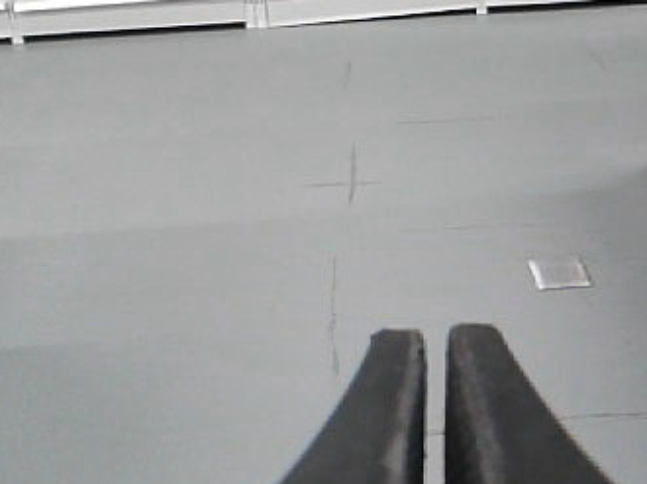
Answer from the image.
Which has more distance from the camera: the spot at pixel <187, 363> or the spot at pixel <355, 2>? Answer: The spot at pixel <355, 2>.
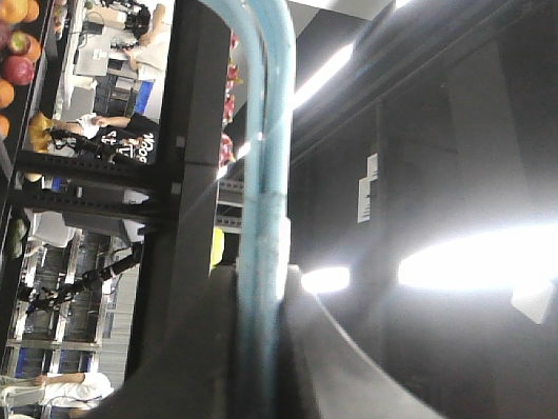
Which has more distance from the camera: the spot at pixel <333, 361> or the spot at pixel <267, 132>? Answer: The spot at pixel <267, 132>.
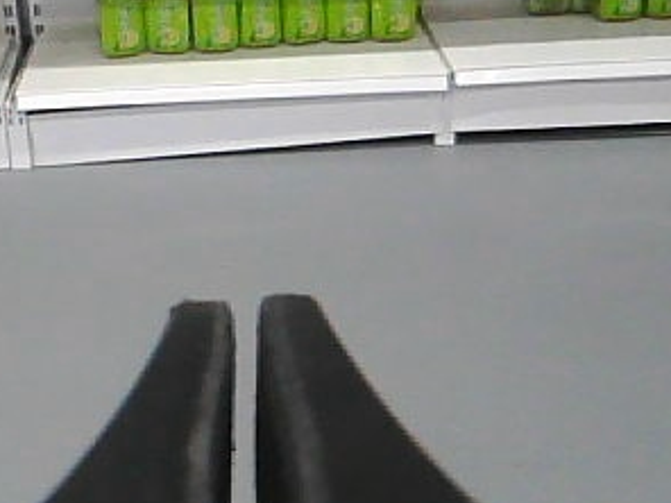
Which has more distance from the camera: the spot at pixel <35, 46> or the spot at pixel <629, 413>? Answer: The spot at pixel <35, 46>.
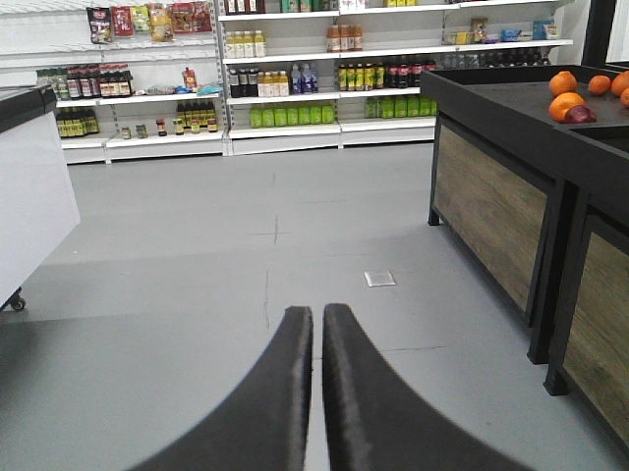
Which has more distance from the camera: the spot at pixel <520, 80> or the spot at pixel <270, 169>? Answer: The spot at pixel <270, 169>.
